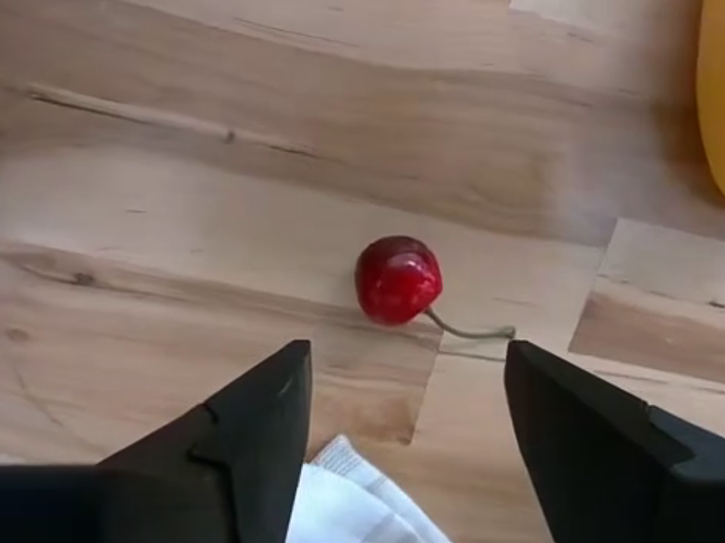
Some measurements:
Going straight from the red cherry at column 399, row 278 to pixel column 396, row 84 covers 2.0 inches.
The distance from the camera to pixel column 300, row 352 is 3.9 inches.
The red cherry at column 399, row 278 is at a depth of 5.3 inches.
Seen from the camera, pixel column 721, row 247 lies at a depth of 5.7 inches.
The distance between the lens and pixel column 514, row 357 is 3.9 inches.
